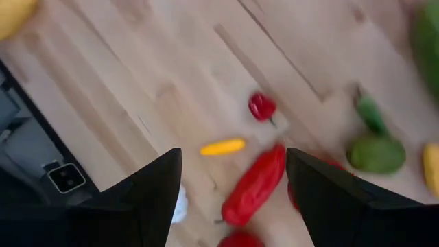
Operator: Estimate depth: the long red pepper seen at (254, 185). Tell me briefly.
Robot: The depth is 26.7 centimetres.
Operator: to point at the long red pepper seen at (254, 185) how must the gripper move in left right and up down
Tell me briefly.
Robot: Move 3.3 centimetres right and 11.0 centimetres down.
